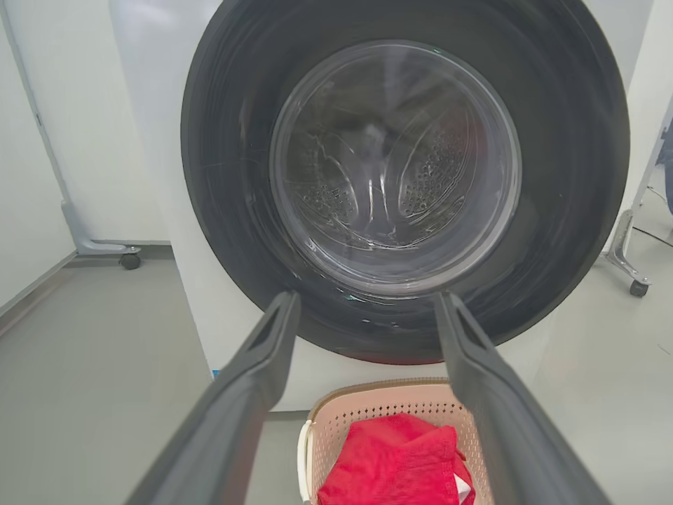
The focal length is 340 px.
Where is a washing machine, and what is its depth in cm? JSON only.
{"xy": [385, 139], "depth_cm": 43.3}
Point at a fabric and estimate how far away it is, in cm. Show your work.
Pixel: (400, 460)
Edge pixels: (337, 459), (463, 459)
Size in pixels = 463 - 337 = 126 px
Physical size ≈ 17.5 cm
Distance = focal length × physical size / size in pixels = 340 × 17.5 / 126 = 47.2 cm
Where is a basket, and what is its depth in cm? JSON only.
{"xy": [419, 397], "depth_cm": 53.3}
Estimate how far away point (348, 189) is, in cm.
46.4
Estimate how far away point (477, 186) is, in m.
0.438
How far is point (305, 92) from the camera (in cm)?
38.0
